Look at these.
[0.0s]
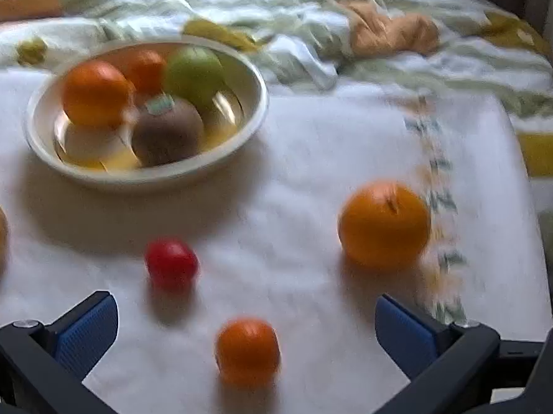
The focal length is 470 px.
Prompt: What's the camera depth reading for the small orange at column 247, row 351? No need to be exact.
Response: The camera sees the small orange at column 247, row 351 at a depth of 8 in.

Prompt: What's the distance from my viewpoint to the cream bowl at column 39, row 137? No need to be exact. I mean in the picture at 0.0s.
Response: The distance from the camera to the cream bowl at column 39, row 137 comes out to 13 in.

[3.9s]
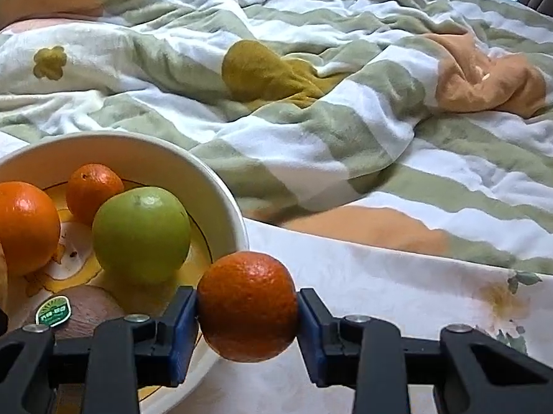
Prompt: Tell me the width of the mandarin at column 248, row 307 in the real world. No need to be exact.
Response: Measured across, the mandarin at column 248, row 307 comes to 1 in.

